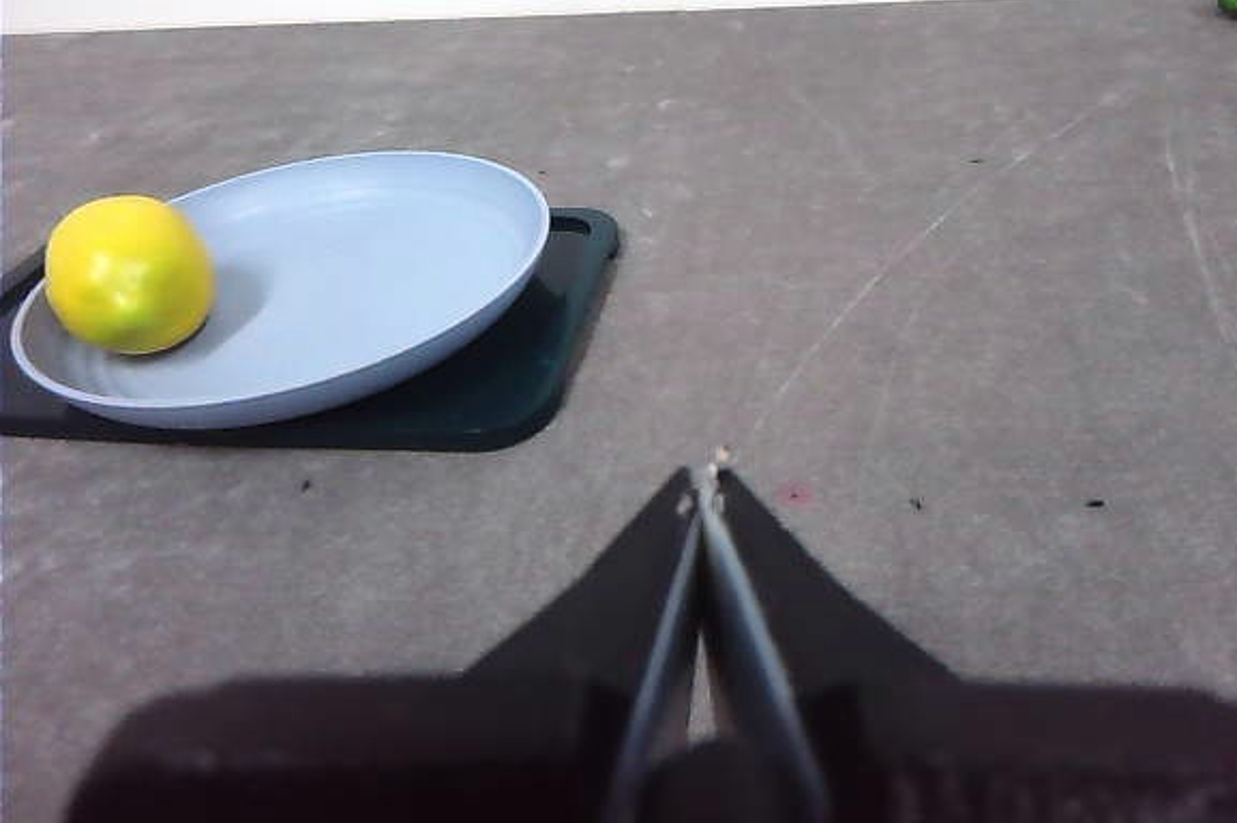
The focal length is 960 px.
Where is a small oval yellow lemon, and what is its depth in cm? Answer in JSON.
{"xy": [129, 271], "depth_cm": 34.5}
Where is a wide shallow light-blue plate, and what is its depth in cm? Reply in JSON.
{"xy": [365, 258], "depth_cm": 42.3}
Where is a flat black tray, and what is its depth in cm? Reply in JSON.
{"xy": [504, 384], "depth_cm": 35.2}
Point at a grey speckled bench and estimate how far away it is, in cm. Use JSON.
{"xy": [967, 333], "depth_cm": 36.9}
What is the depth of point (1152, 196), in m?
0.452
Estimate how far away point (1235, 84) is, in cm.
56.0
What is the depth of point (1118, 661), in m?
0.247
